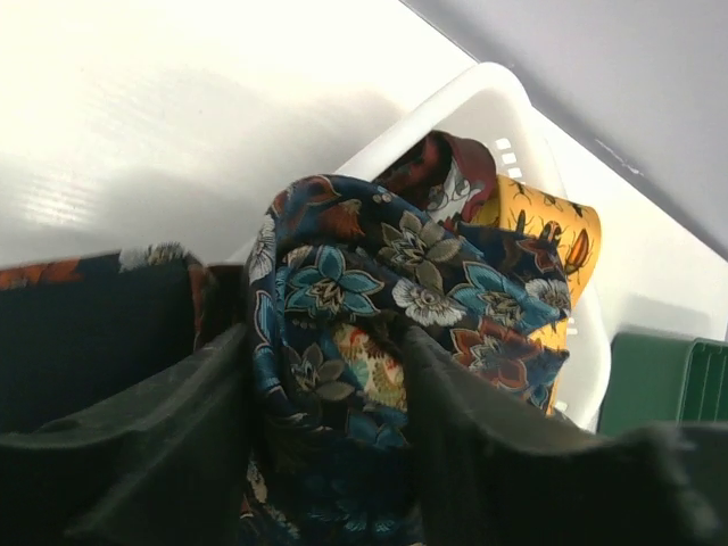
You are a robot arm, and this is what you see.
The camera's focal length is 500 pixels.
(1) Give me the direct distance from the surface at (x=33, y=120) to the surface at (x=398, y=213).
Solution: ~19.2 cm
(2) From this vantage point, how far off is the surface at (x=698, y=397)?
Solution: Looks like 64.3 cm.
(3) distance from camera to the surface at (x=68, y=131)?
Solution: Roughly 24.0 cm.
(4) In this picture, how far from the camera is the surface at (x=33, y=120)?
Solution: Approximately 23.0 cm.
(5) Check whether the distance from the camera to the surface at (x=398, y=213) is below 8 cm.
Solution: No
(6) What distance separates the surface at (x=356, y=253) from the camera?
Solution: Roughly 15.6 cm from the viewpoint.
